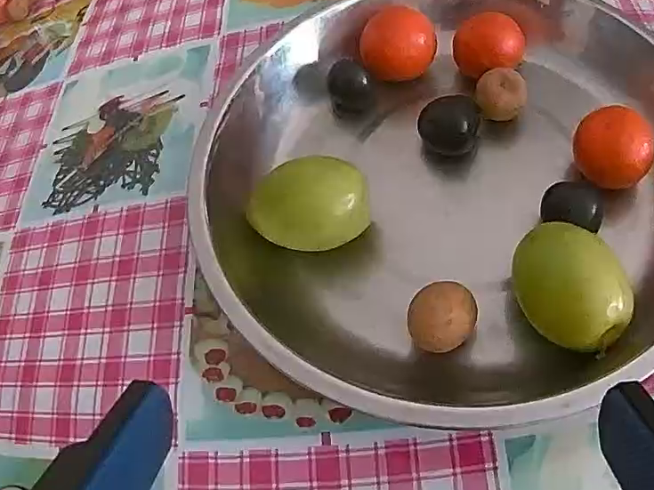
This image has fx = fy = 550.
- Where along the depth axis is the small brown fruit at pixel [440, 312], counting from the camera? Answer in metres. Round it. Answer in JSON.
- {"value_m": 0.19}
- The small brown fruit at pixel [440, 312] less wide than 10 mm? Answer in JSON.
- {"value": false}
